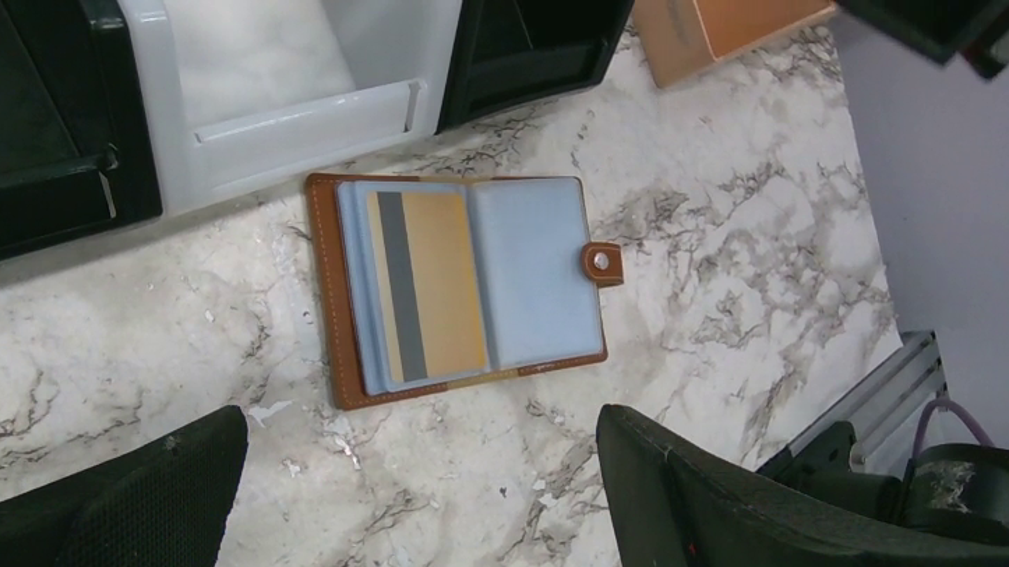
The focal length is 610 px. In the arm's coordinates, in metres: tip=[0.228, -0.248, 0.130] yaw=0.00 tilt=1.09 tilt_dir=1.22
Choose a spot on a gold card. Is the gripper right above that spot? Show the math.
Gold card: at (429, 286)
Spot straight below the gripper: (269, 416)
Gap right in the image ≈ 0.068 m
Gap up in the image ≈ 0.059 m
Image right, in the arm's axes = (cos(yaw), sin(yaw)) = (cos(0.00), sin(0.00)) = (1.000, 0.000)
Image up, in the arm's axes = (-sin(yaw), cos(yaw)) = (0.000, 1.000)
Move = gap right × image right + gap up × image up = 0.068 × (1.000, 0.000) + 0.059 × (0.000, 1.000) = (0.068, 0.059) m
Goal = tip + move = (0.228, -0.248) + (0.068, 0.059) = (0.296, -0.189) m
Length of the move = √(0.068² + 0.059²) = 0.090 m
Lined up (within 0.02 m)? 0.090 ≥ 0.02, so no
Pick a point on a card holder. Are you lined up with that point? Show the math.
Card holder: at (537, 273)
Spot straight below the gripper: (269, 416)
Gap right in the image ≈ 0.132 m
Gap up in the image ≈ 0.073 m
Image right, in the arm's axes = (cos(yaw), sin(yaw)) = (cos(0.00), sin(0.00)) = (1.000, 0.000)
Image up, in the arm's axes = (-sin(yaw), cos(yaw)) = (0.000, 1.000)
Move = gap right × image right + gap up × image up = 0.132 × (1.000, 0.000) + 0.073 × (0.000, 1.000) = (0.132, 0.073) m
Goal = tip + move = (0.228, -0.248) + (0.132, 0.073) = (0.360, -0.175) m
Length of the move = √(0.132² + 0.073²) = 0.151 m
Lined up (within 0.02 m)? 0.151 ≥ 0.02, so no
